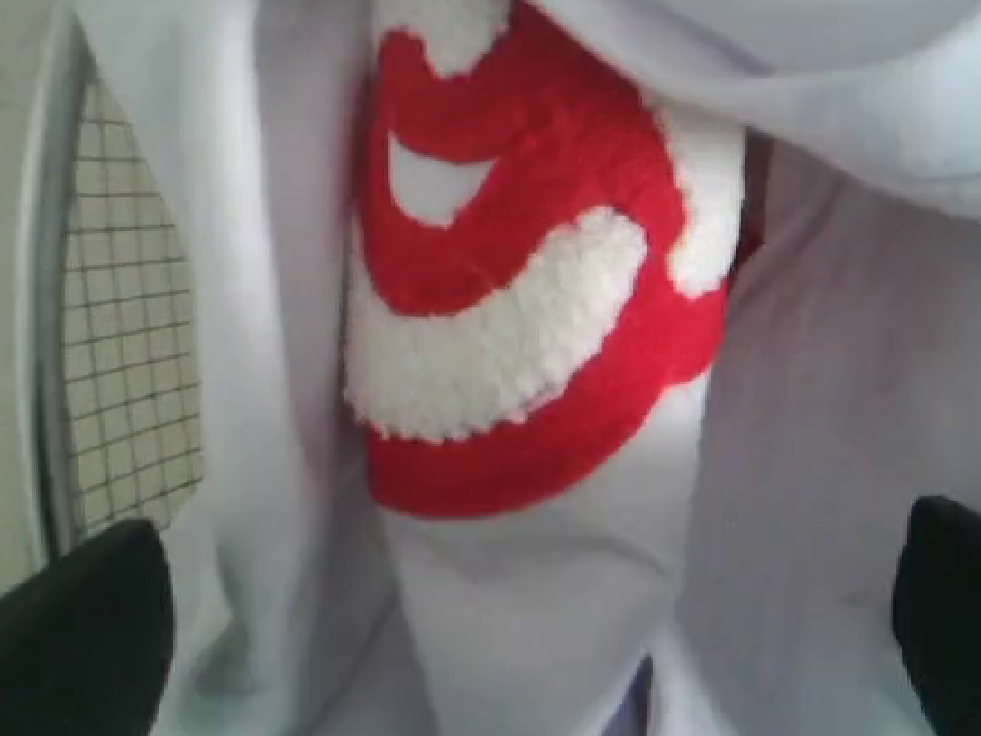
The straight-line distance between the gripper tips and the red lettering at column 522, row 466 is 1.8 cm.
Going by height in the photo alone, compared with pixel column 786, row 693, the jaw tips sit higher.
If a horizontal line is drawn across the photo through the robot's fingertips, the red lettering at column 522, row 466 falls above it.
